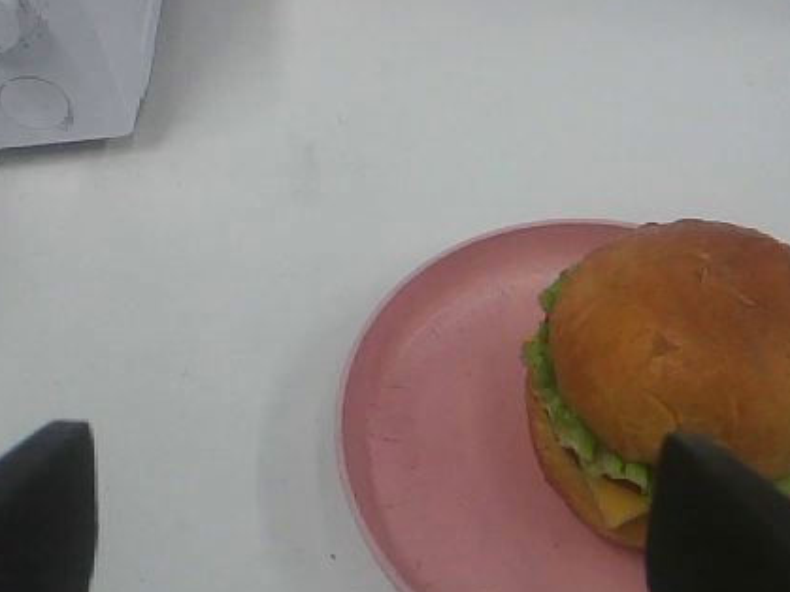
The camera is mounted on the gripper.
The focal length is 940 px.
<question>Robot, how far are your fingertips from the pink plate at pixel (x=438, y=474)?</question>
<answer>It's 27.0 cm.</answer>
<question>How far is the burger displaced sideways from the gripper fingers?</question>
<answer>Just about 10.6 cm to the right.</answer>
<question>Camera-to-burger range?</question>
<answer>Close to 30.3 cm.</answer>
